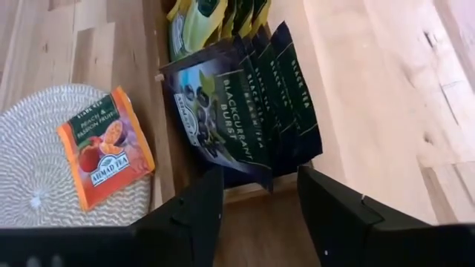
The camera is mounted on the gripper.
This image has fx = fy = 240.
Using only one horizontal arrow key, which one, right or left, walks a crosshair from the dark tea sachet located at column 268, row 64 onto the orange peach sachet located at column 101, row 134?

left

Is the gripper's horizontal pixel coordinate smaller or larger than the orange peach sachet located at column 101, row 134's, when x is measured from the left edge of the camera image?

larger

